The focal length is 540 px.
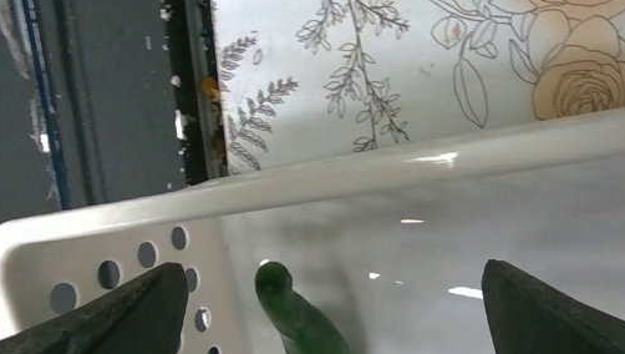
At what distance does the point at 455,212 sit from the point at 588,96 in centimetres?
5.0

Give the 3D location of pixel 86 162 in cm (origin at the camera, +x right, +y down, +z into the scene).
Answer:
(-8.8, -0.5, 21.5)

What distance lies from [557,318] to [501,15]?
9.1 cm

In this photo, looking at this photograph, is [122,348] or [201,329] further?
[201,329]

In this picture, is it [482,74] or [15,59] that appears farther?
[15,59]

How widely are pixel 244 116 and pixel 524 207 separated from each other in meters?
0.096

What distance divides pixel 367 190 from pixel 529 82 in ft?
0.286

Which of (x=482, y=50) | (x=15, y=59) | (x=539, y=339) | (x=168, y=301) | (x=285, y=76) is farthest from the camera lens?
(x=15, y=59)

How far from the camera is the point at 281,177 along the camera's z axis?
0.308 ft

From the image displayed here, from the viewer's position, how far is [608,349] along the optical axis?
0.261ft

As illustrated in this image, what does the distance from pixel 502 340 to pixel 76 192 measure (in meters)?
0.172

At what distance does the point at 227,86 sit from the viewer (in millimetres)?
188

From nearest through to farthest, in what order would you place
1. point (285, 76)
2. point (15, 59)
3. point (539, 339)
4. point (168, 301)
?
point (539, 339), point (168, 301), point (285, 76), point (15, 59)

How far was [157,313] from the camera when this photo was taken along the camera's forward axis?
0.124m

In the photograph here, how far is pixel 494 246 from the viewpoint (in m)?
0.164

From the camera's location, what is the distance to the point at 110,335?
99 mm

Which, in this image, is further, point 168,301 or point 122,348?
point 168,301

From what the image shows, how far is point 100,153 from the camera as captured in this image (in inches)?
8.37

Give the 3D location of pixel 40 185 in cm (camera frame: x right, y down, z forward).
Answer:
(-11.1, 0.4, 22.5)

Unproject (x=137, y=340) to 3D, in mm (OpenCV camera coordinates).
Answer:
(-37, 34, 113)

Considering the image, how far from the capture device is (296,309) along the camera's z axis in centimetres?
15.4

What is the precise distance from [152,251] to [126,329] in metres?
0.080

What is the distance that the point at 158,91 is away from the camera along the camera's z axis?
0.197 metres
